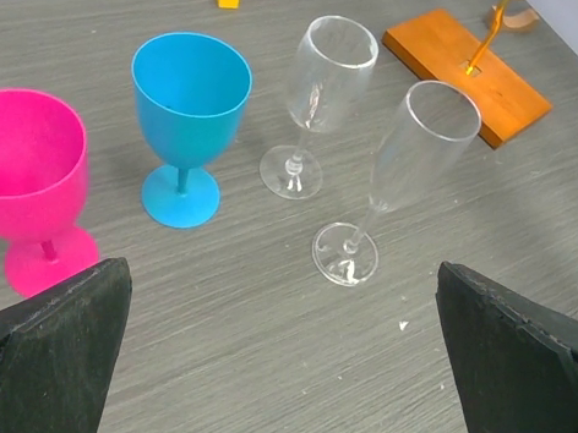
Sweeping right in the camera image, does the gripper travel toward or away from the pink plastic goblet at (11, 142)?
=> away from
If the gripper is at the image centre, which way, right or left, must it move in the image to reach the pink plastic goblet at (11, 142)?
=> left
